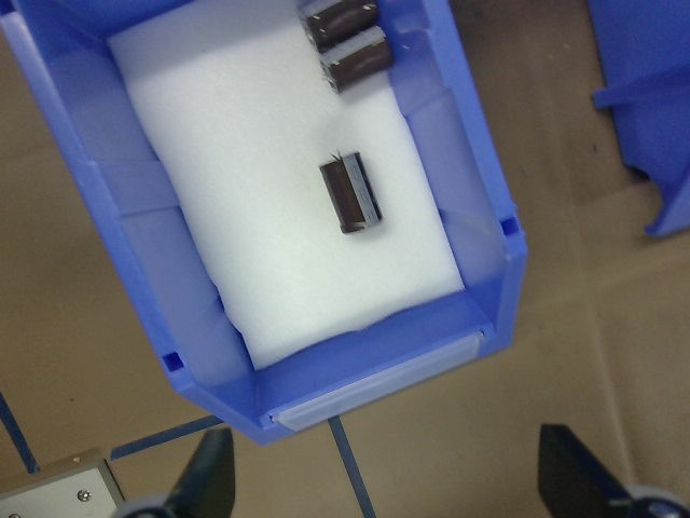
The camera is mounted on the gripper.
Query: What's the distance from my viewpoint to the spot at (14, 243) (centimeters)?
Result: 37.4 cm
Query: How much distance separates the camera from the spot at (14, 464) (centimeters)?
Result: 40.4 cm
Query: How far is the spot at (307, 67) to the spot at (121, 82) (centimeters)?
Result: 12.6 cm
